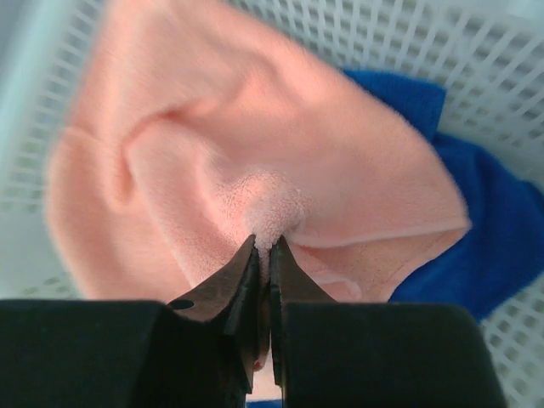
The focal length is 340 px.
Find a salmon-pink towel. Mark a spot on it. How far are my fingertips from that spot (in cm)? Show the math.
Where the fingertips would meet: pixel (266, 244), depth ≈ 14.9 cm
Salmon-pink towel: pixel (212, 133), depth ≈ 21.0 cm
Forward = object depth - fingertip depth = 21.0 - 14.9 = 6.1 cm
Right of the fingertips ≈ -3.6 cm
Down from the fingertips ≈ -6.2 cm
Distance = √(forward² + right² + down²) = √(6.1² + (-3.6)² + (-6.2)²) = 9.4 cm
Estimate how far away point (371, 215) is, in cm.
19.6
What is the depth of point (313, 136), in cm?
20.7
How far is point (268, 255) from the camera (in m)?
0.128
